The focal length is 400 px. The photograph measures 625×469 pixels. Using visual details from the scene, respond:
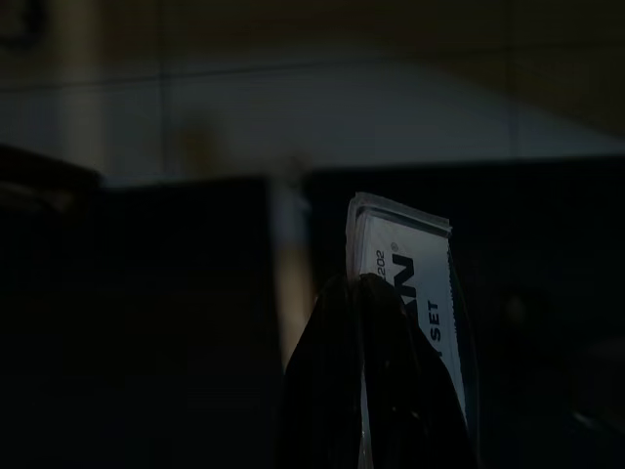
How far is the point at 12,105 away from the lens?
75.1 centimetres

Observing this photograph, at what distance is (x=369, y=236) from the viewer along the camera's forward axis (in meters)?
0.129

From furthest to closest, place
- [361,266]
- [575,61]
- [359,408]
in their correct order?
[575,61] > [361,266] > [359,408]

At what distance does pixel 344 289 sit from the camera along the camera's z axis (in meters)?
0.094

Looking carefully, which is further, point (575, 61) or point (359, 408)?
point (575, 61)

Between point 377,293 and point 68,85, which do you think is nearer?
point 377,293

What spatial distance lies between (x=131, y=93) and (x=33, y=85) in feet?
0.657

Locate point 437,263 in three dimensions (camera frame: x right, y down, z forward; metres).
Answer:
(0.043, 0.010, 0.141)

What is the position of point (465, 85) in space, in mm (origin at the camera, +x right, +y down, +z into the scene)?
(275, -274, 729)

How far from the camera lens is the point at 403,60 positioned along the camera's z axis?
74.5 cm

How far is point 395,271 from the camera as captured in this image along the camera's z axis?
13.0cm

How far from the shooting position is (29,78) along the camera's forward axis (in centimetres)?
75.2

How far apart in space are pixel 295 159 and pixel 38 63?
1.762ft

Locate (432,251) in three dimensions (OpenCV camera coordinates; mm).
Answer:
(41, 6, 142)

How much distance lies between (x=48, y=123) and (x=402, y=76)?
671 mm

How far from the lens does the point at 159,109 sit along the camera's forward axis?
71.6 centimetres

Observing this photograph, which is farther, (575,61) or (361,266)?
(575,61)

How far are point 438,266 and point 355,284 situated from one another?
0.049 meters

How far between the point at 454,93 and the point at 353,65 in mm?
194

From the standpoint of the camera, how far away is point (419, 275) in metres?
0.134

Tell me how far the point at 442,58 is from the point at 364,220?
28.75 inches

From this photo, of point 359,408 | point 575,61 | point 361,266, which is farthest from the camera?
point 575,61

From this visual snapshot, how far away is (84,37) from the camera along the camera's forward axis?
74.2cm
